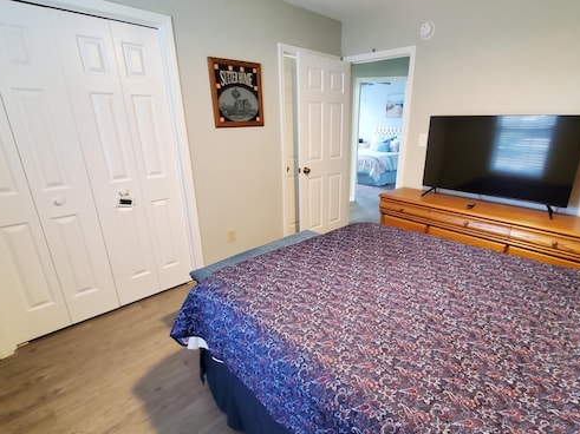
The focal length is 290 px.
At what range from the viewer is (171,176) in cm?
247

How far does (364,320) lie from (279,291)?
0.38 meters

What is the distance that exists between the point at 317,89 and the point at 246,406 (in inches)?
112

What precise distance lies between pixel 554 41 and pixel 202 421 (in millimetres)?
3279

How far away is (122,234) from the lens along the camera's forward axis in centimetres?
233

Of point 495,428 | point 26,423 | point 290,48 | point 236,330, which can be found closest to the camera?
point 495,428

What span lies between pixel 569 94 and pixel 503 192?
0.79 m

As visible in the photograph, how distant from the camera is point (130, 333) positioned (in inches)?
83.4

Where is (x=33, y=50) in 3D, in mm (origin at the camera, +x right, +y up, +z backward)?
(-1431, 941, -1868)

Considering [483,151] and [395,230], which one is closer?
[395,230]

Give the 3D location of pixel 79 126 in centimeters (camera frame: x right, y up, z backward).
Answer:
(-132, 57, -205)

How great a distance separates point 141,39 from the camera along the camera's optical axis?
7.16 feet

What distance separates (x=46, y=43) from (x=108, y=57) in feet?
0.97

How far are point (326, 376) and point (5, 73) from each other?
2297 mm

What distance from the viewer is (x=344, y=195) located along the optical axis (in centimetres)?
369

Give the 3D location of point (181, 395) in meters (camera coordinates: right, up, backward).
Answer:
(-0.57, -0.97, -1.61)

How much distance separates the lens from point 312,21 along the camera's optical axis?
296 cm

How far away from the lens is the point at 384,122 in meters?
7.30

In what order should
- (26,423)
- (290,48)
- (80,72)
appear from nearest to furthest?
(26,423), (80,72), (290,48)

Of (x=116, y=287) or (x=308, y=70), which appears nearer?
(x=116, y=287)

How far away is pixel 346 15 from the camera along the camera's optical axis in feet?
9.87

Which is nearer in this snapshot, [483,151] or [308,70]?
[483,151]

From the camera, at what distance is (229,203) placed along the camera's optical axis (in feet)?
9.19
